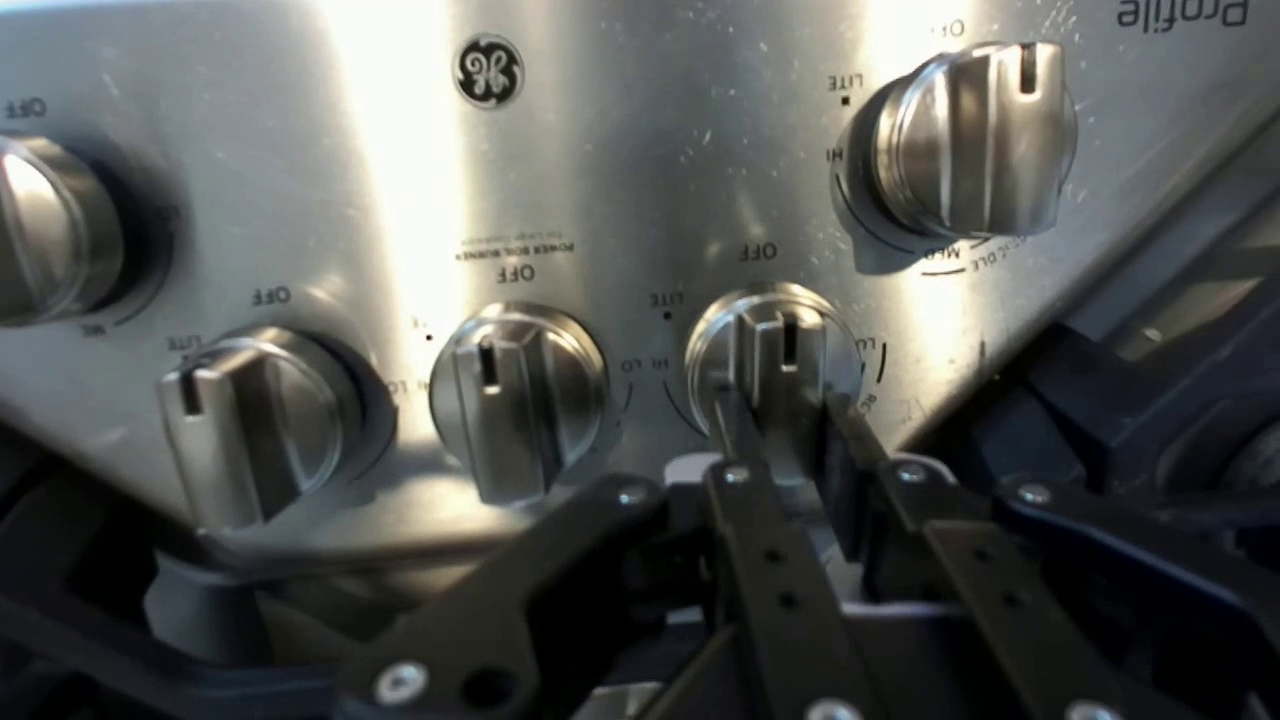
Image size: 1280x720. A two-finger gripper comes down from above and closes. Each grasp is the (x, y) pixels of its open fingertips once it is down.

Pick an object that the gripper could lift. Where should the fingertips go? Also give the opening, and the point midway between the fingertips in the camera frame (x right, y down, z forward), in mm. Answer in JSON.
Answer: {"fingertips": [[930, 275], [972, 1]], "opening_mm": 61, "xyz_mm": [71, -51, 172]}

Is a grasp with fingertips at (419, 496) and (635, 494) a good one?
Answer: No

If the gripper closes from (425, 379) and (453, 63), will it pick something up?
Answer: No

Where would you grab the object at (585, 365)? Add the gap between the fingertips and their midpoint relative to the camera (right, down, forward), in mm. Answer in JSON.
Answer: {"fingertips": [[400, 340], [640, 423]], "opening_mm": 63, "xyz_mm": [-31, 5, 184]}

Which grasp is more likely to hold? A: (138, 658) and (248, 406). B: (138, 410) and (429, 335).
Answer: B

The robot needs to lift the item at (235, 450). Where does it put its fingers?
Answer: [[224, 538], [358, 262]]

